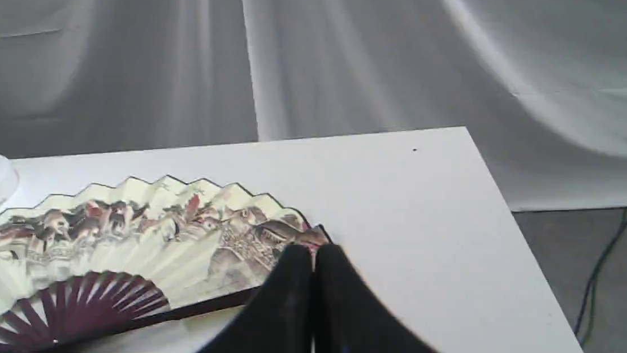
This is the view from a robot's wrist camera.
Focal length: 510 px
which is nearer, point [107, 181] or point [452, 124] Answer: point [107, 181]
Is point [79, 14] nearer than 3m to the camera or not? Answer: yes
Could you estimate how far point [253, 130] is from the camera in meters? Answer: 1.49m
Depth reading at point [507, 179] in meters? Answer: 1.54m
